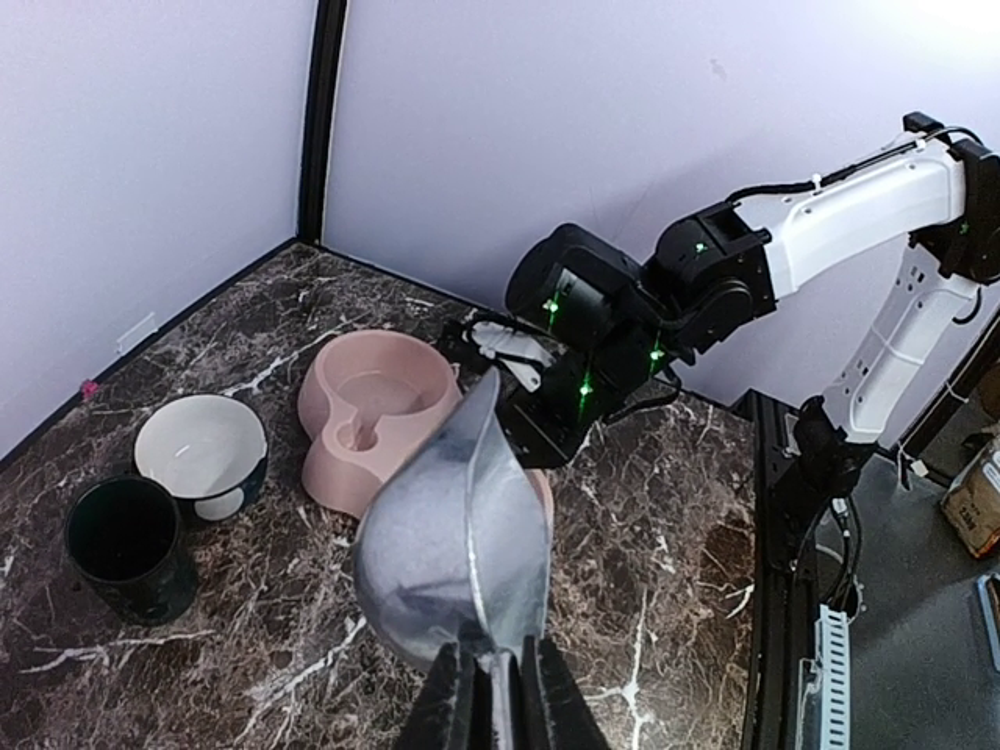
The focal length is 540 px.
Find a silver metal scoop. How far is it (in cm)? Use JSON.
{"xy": [453, 535], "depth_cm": 9.9}
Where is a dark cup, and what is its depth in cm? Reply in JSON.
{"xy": [127, 547], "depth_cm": 33.6}
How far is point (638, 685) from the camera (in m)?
0.37
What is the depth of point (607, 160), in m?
0.62
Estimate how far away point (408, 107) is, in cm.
66.8
